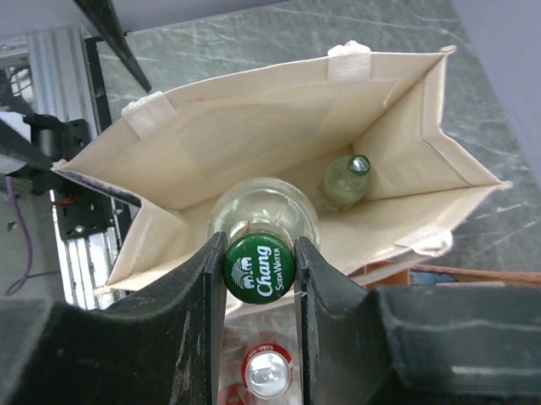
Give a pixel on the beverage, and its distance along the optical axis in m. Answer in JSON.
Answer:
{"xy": [263, 211], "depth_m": 0.164}

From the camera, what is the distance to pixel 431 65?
0.297 meters

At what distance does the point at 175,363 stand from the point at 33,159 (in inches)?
8.19

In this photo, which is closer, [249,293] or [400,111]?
[249,293]

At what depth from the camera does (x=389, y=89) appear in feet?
1.069

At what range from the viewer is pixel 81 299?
0.516 meters

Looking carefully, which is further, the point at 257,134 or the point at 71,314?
the point at 257,134

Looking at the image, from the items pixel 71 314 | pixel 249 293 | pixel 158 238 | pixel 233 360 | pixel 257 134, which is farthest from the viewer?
pixel 233 360

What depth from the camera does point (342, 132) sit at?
472 mm

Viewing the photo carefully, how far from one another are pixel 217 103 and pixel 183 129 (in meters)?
0.043

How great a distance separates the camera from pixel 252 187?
0.175m

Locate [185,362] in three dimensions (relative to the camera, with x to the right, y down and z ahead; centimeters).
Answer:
(-1.7, 3.2, 6.8)

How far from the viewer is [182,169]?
0.401 m

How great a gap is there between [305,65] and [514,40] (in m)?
0.512

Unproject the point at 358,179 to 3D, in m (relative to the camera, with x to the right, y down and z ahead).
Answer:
(0.110, -0.028, 0.417)

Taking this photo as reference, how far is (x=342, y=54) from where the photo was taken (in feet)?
0.937

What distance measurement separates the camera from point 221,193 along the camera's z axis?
0.556 metres

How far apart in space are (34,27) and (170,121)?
50.7cm
